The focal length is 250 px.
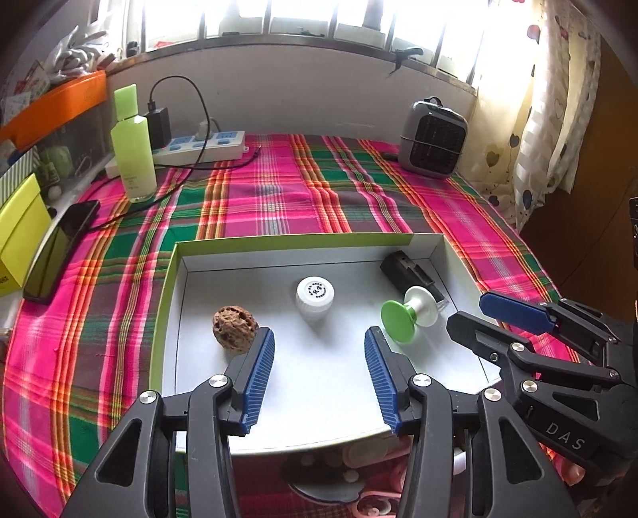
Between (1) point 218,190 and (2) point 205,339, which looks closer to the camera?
(2) point 205,339

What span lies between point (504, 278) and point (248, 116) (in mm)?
561

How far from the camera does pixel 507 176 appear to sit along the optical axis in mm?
545

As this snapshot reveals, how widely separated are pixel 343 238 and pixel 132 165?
0.264m

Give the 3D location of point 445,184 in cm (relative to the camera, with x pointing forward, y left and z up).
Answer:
(38.8, -23.2, 15.8)

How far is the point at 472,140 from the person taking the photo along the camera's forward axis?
537mm

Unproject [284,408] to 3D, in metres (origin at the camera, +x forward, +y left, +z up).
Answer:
(0.135, 0.022, -0.085)

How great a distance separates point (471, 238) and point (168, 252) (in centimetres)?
35.9

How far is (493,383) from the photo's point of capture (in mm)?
145

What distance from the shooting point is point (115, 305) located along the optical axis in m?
0.158

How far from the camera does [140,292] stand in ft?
0.564

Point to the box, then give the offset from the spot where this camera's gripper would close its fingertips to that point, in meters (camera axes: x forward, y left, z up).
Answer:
(172,287), offset (0.021, 0.104, 0.023)

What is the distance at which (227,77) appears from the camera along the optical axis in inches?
14.59

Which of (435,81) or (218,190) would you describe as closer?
(218,190)

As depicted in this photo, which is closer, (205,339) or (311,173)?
(205,339)

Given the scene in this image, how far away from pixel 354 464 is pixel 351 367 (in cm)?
6.9

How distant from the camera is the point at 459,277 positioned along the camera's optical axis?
0.197m

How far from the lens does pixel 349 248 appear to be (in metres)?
0.206
